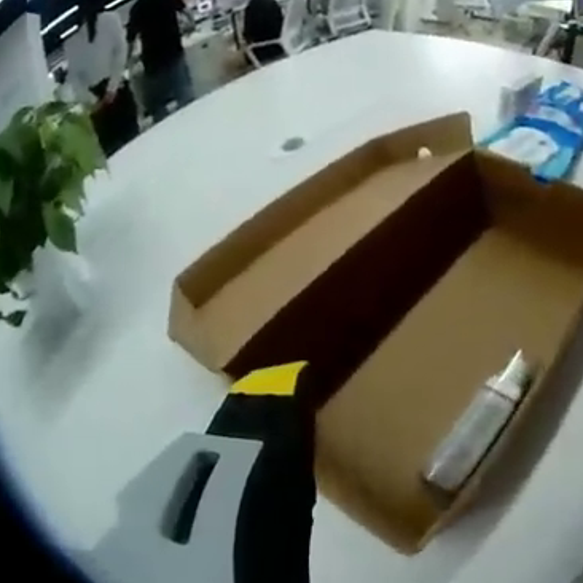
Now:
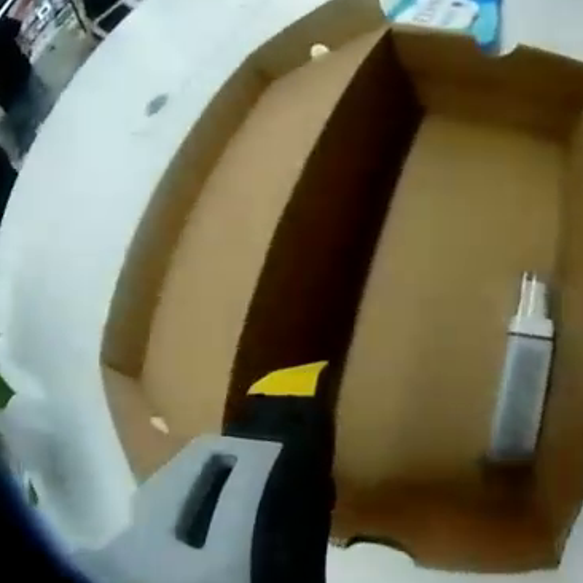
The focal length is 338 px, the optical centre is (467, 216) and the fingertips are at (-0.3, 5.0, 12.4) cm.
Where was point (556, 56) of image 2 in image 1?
out of view
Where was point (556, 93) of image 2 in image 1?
out of view
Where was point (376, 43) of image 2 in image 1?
[459, 159]
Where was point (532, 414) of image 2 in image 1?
[473, 453]
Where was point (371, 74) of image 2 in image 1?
[445, 183]
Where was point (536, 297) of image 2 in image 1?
[516, 369]
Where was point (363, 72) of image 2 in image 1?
[438, 181]
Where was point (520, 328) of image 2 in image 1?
[496, 387]
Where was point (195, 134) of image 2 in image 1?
[306, 185]
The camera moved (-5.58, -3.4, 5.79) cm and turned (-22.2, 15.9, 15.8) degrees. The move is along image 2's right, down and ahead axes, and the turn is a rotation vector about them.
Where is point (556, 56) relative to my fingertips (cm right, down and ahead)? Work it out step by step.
In image 1: out of view, so can't triangulate
Estimated depth ≈ 20.3 cm
Right of the camera ≈ 6.0 cm
Down from the camera ≈ -10.7 cm
Offset = (right, down, depth) - fingertips = (6.0, -10.7, 20.3) - (-0.3, 5.0, 12.4) = (6.3, -15.7, 7.9) cm
Between the fingers? no
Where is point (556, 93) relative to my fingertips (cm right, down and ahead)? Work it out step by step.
In image 1: out of view, so can't triangulate
Estimated depth ≈ 23.2 cm
Right of the camera ≈ 6.6 cm
Down from the camera ≈ -9.1 cm
Offset = (right, down, depth) - fingertips = (6.6, -9.1, 23.2) - (-0.3, 5.0, 12.4) = (6.9, -14.1, 10.8) cm
Between the fingers? no
